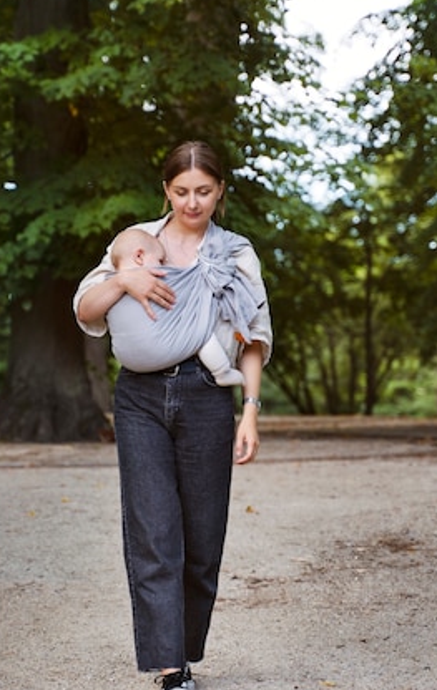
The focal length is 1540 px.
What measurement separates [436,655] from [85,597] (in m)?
1.97

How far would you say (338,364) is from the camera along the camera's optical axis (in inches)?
1522

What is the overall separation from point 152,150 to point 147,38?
1.63 m

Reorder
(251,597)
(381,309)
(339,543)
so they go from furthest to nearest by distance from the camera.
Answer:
(381,309), (339,543), (251,597)

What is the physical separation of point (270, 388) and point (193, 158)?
116ft

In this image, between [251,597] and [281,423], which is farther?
[281,423]

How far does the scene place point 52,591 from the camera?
7.32m

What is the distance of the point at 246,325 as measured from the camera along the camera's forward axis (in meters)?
5.01

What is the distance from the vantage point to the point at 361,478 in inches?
501

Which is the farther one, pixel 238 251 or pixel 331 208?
pixel 331 208

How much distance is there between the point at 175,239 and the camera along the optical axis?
200 inches

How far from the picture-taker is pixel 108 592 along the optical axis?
726cm

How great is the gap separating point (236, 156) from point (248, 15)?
1.49 m

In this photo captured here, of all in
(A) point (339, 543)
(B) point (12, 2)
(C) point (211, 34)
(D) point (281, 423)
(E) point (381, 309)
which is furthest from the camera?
(E) point (381, 309)

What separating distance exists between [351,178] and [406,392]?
27576mm

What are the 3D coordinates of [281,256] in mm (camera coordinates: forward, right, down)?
(19924, 817, -1151)

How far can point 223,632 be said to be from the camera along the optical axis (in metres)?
6.26

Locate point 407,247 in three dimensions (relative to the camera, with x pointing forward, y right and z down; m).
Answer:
(27.65, 3.39, -1.74)

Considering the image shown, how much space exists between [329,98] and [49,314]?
4223 mm

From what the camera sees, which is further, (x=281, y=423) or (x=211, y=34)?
(x=281, y=423)

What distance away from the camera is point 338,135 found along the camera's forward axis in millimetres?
16772

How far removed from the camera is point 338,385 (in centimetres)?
3877

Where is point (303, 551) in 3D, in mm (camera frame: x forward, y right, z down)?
(8557, 467, 1141)
